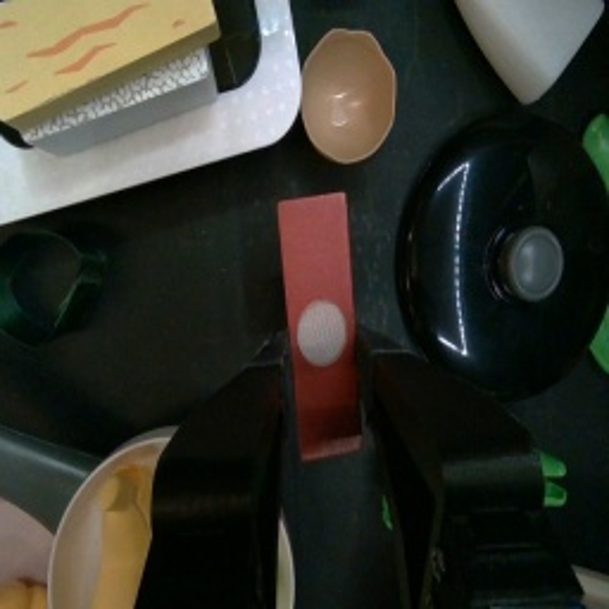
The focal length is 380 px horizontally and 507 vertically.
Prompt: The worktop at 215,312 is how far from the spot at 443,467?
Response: about 5.9 in

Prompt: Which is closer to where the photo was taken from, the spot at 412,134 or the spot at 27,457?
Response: the spot at 27,457

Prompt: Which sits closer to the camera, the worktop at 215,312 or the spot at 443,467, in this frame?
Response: the spot at 443,467

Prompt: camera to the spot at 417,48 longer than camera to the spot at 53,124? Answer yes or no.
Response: yes

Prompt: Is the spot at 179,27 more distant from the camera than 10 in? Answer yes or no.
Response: no

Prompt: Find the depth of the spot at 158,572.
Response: about 2.6 in

